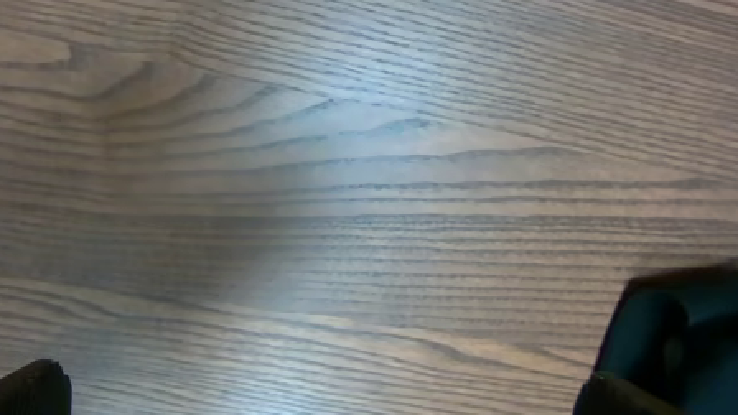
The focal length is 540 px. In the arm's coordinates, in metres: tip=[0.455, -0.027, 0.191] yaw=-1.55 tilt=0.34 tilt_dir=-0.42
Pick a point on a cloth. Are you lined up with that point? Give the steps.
Cloth: pixel (725, 340)
Where the gripper would land: (270, 211)
Gap right in the image: about 0.255 m
Gap up in the image: about -0.071 m
Image right, in the arm's axes = (cos(yaw), sin(yaw)) = (cos(-1.55), sin(-1.55)) = (0.021, -1.000)
Image up, in the arm's axes = (-sin(yaw), cos(yaw)) = (1.000, 0.021)
Move = gap right * image right + gap up * image up = 0.255 * (0.021, -1.000) + (-0.071) * (1.000, 0.021) = (-0.066, -0.256) m
Goal = tip + move = (0.455, -0.027) + (-0.066, -0.256) = (0.389, -0.283) m
Length of the move = sqrt((-0.066)^2 + (-0.256)^2) = 0.264 m
Lined up (within 0.02 m)? 0.264 >= 0.02, so no
